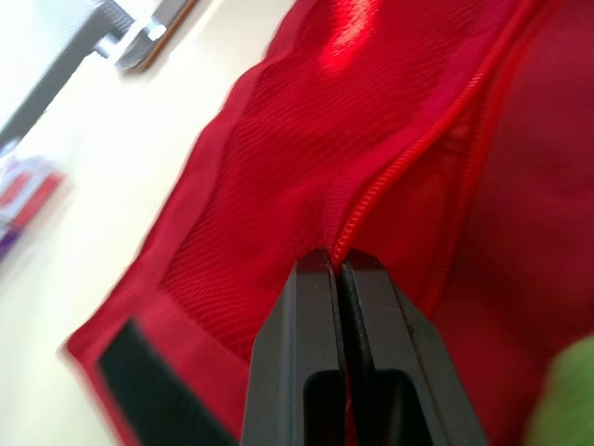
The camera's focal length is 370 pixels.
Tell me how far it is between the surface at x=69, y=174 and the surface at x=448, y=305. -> The surface at x=448, y=305 lies at a distance from the surface at x=69, y=174 of about 32.3 cm.
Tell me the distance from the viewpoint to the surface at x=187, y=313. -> The distance between the lens and the surface at x=187, y=313 is 12.3 cm.
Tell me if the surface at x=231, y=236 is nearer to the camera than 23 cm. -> yes
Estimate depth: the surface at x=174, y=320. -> Along the camera's viewing axis, the surface at x=174, y=320 is 12.6 cm out.
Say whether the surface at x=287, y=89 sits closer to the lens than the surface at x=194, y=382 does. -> no
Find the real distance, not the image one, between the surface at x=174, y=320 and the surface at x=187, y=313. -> The segment joining the surface at x=174, y=320 and the surface at x=187, y=313 has a length of 0.7 cm.
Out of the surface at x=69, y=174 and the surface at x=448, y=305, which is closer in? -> Between the surface at x=448, y=305 and the surface at x=69, y=174, the nearer to the camera turns out to be the surface at x=448, y=305.
